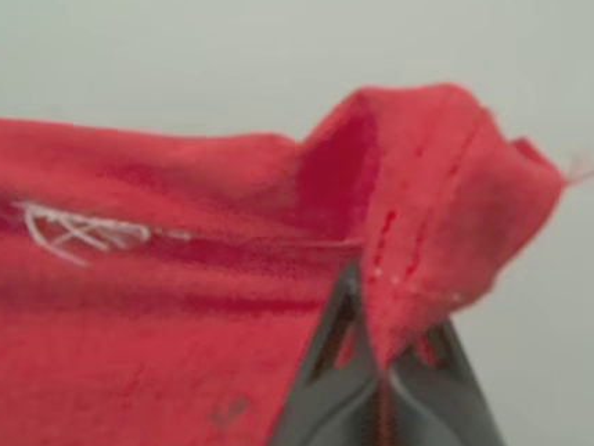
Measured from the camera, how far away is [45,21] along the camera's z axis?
57.1 centimetres

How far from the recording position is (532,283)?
0.510 metres

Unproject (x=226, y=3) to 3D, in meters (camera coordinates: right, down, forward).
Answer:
(-0.050, -0.162, 0.511)

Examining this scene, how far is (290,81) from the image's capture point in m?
0.516

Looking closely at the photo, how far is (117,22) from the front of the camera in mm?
549

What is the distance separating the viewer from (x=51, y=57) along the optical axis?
58.2cm

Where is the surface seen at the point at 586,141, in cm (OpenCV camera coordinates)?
(20.3, -5.8, 45.5)

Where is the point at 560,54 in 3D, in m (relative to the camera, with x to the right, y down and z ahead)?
(0.177, -0.114, 0.440)

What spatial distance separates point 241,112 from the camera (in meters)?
0.539

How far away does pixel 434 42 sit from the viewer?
18.39 inches

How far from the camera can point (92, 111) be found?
0.589 meters

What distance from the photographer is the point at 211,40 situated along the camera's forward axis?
526 millimetres
